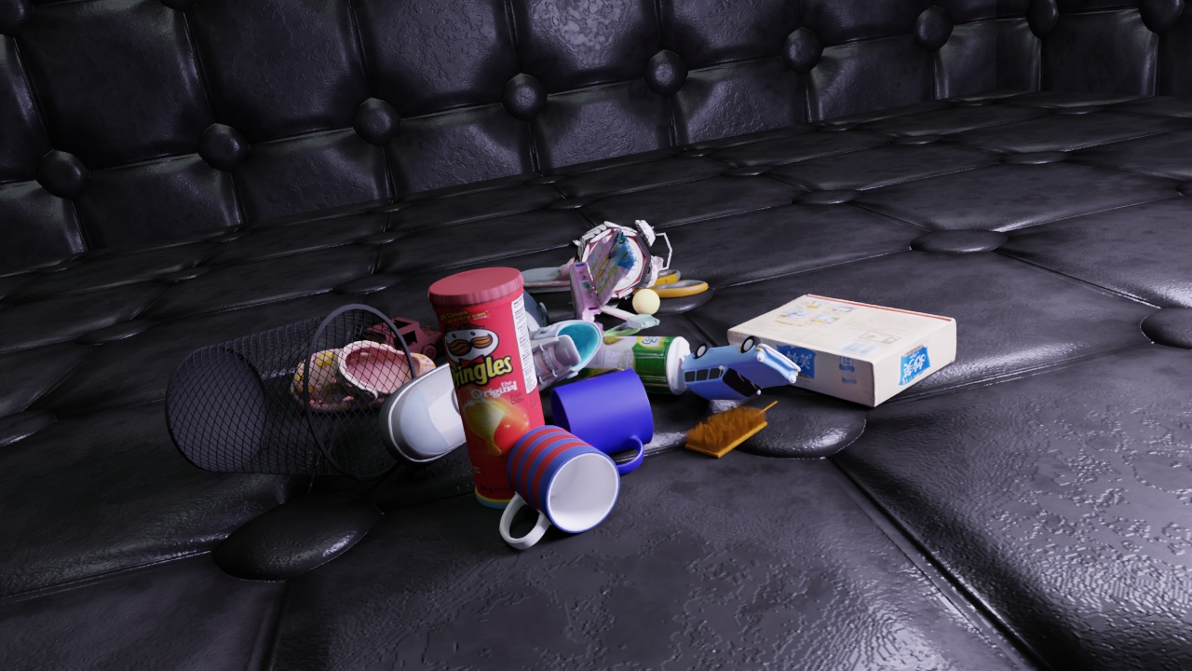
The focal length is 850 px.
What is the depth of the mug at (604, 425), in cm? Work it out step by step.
Edge pixels: (620, 370), (620, 474)
Actual size across the view ≈ 10.4 cm
Size in pixels = 474 - 370 = 104 px
Depth = focal length × actual size / size in pixels = 850 × 10.4 / 104 = 85.0 cm
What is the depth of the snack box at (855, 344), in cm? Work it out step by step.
Edge pixels: (730, 328), (949, 364)
Actual size across the view ≈ 25.6 cm
Size in pixels = √((949 - 730)² + (364 - 328)²) = 222 px
Depth = focal length × actual size / size in pixels = 850 × 25.6 / 222 = 98.0 cm
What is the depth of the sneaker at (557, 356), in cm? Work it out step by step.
Edge pixels: (389, 447), (594, 323)
Actual size across the view ≈ 26.0 cm
Size in pixels = √((594 - 389)² + (447 - 323)²) = 240 px
Depth = focal length × actual size / size in pixels = 850 × 26.0 / 240 = 92.1 cm
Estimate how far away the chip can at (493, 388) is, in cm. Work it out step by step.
Edge pixels: (450, 275), (505, 506)
Actual size across the view ≈ 22.4 cm
Size in pixels = √((505 - 450)² + (506 - 275)²) = 237 px
Depth = focal length × actual size / size in pixels = 850 × 22.4 / 237 = 80.3 cm
